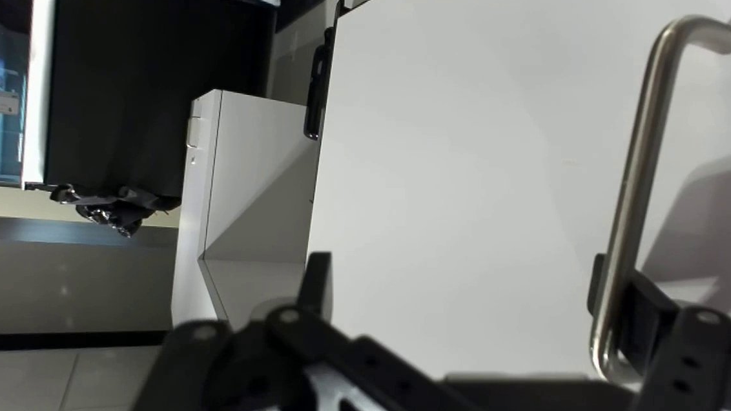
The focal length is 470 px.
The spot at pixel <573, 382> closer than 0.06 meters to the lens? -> no
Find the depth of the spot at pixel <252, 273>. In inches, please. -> 49.1 inches
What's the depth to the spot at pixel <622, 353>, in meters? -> 0.138 meters
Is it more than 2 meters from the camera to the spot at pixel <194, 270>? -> no
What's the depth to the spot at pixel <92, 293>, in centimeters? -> 270.2 centimeters
